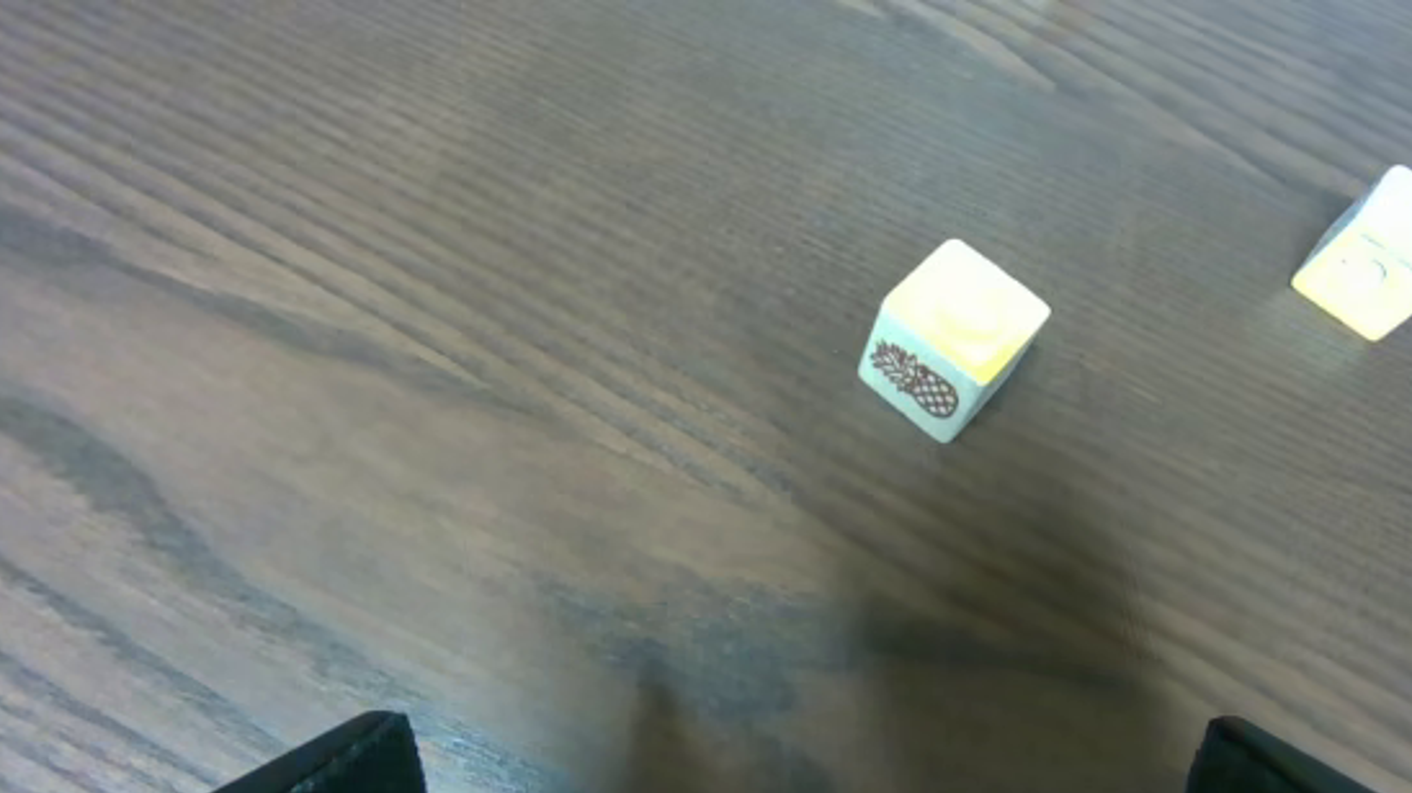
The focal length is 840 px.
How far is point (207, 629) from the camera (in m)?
0.165
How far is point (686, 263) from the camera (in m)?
0.219
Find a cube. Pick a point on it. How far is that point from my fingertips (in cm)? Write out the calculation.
Where the fingertips would meet: pixel (789, 760), depth ≈ 9.5 cm
Cube: pixel (959, 320), depth ≈ 18.4 cm
Forward = object depth − fingertip depth = 18.4 − 9.5 = 8.9 cm
Right of the fingertips ≈ 3.6 cm
Down from the fingertips ≈ -6.5 cm
Distance = √(forward² + right² + down²) = √(8.9² + 3.6² + (-6.5)²) = 11.6 cm
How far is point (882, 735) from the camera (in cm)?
17.4
